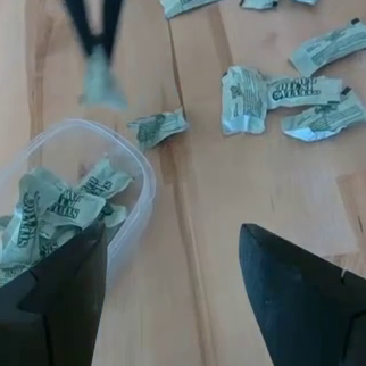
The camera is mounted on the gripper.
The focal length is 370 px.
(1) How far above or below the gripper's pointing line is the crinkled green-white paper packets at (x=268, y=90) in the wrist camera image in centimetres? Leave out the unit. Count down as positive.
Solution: -2
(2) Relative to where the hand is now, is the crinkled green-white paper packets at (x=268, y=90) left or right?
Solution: right
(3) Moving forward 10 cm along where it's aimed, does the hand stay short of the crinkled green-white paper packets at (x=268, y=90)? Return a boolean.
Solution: true
